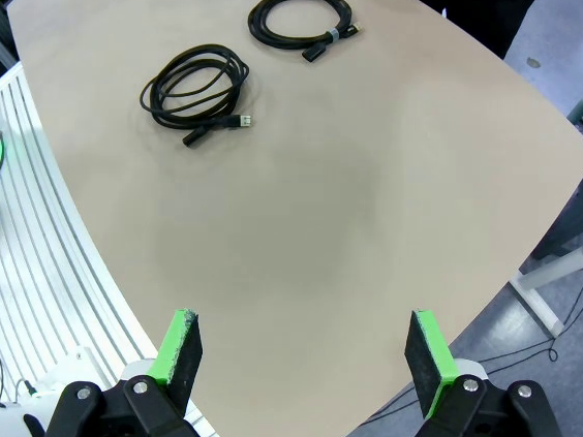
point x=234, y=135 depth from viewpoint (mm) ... 442
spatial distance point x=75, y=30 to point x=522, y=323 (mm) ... 1559
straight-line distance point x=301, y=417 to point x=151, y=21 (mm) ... 624
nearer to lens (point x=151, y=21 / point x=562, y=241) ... point x=151, y=21
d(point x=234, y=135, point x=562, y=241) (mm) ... 1190
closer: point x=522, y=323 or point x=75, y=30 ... point x=75, y=30
